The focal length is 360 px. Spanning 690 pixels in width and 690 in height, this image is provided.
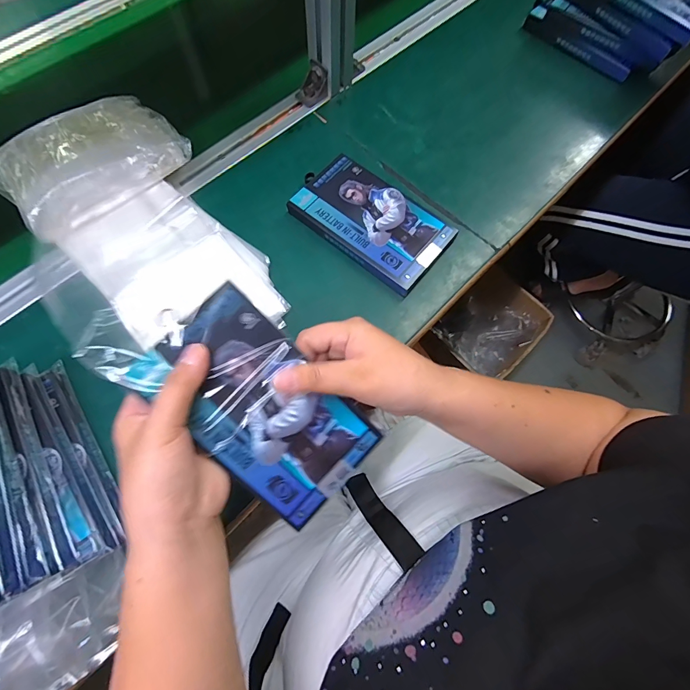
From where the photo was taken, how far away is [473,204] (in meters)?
0.423

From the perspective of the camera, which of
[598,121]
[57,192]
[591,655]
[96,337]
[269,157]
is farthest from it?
[598,121]

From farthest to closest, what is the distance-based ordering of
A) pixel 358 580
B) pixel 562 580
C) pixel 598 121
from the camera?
1. pixel 598 121
2. pixel 358 580
3. pixel 562 580

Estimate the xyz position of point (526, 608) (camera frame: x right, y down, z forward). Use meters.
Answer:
(0.092, 0.134, 0.184)

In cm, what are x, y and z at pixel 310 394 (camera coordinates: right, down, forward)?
(-2.5, 3.6, 26.0)

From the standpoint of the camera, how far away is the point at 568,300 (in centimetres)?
106.5

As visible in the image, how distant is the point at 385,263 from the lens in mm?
373

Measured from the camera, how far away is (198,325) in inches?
9.41

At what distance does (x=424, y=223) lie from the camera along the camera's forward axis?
0.391m

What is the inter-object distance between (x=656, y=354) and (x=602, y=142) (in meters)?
0.934

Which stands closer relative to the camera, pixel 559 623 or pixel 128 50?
pixel 559 623

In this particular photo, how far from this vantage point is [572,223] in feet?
2.489

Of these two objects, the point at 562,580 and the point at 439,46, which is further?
the point at 439,46

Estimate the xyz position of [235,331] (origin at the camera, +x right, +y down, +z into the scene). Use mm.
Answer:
(-75, -9, 247)

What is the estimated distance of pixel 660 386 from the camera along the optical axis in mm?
1089

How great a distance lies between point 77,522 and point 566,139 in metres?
0.669

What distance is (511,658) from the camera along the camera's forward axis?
0.564 ft

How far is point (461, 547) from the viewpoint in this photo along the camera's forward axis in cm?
21.2

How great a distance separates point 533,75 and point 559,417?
50.2 centimetres

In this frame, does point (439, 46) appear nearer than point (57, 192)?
No

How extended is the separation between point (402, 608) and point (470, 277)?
1.011 ft

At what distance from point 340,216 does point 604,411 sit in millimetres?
305

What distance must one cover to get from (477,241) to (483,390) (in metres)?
0.206
